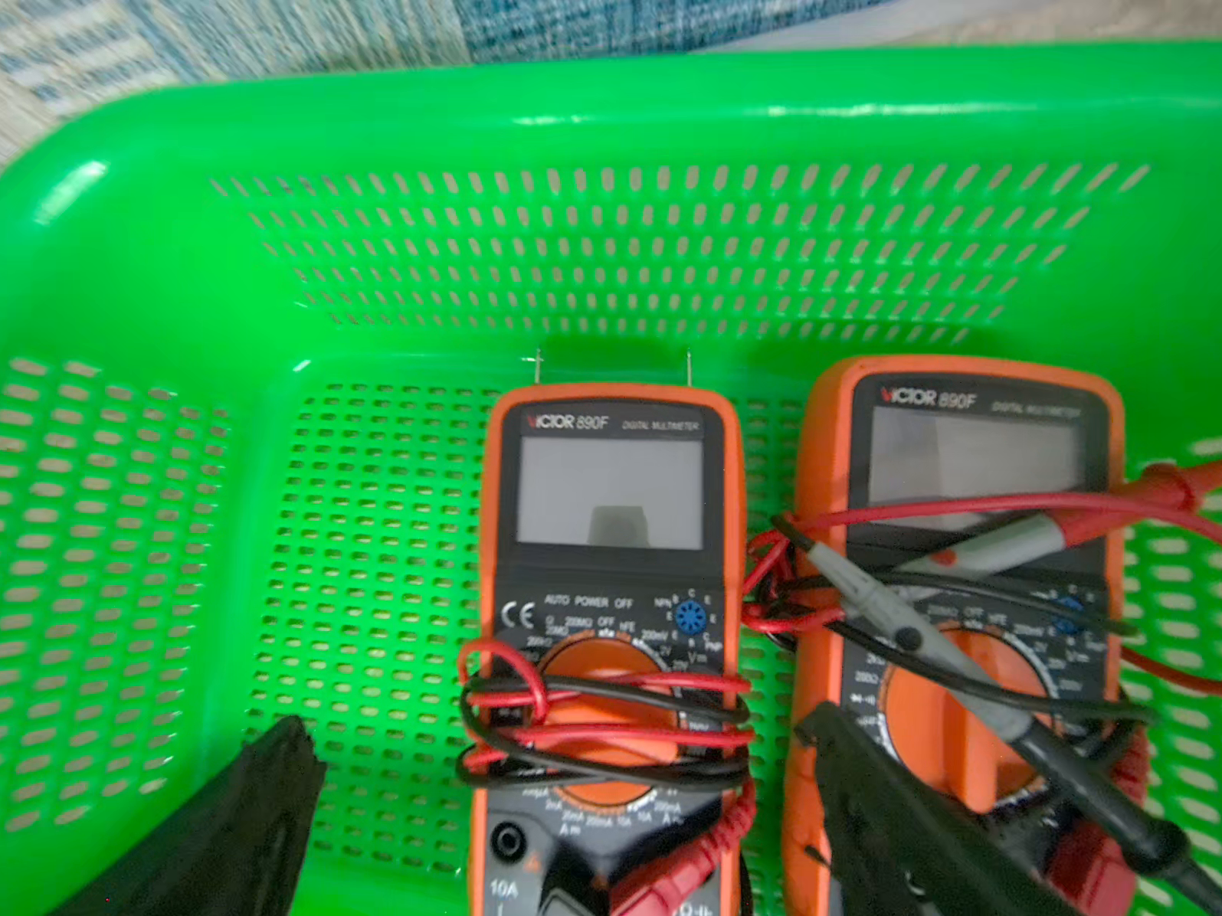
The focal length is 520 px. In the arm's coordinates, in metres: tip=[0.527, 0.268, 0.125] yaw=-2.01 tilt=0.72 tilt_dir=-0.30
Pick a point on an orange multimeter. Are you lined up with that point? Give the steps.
Orange multimeter: at (920, 429)
Where the gripper would land, going straight down: (585, 701)
Offset right in the image ≈ 0.097 m
Offset up in the image ≈ 0.070 m
Image right, in the arm's axes = (cos(yaw), sin(yaw)) = (cos(-2.01), sin(-2.01)) = (-0.425, -0.905)
Image up, in the arm's axes = (-sin(yaw), cos(yaw)) = (0.905, -0.425)
Move = offset right × image right + offset up × image up = 0.097 × (-0.425, -0.905) + 0.070 × (0.905, -0.425) = (0.022, -0.118) m
Target = tip + move = (0.527, 0.268) + (0.022, -0.118) = (0.549, 0.150) m
Distance to move = √(0.022² + (-0.118)²) = 0.120 m
Lined up (within 0.02 m)? 0.120 ≥ 0.02, so no
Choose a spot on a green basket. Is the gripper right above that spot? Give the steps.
Green basket: at (241, 298)
Where the gripper would land, going straight down: (585, 701)
Offset right in the image ≈ -0.128 m
Offset up in the image ≈ 0.124 m
Image right, in the arm's axes = (cos(yaw), sin(yaw)) = (cos(-2.01), sin(-2.01)) = (-0.425, -0.905)
Image up, in the arm's axes = (-sin(yaw), cos(yaw)) = (0.905, -0.425)
Move = offset right × image right + offset up × image up = -0.128 × (-0.425, -0.905) + 0.124 × (0.905, -0.425) = (0.167, 0.063) m
Target = tip + move = (0.527, 0.268) + (0.167, 0.063) = (0.694, 0.331) m
Distance to move = √(0.167² + 0.063²) = 0.178 m
Lined up (within 0.02 m)? 0.178 ≥ 0.02, so no
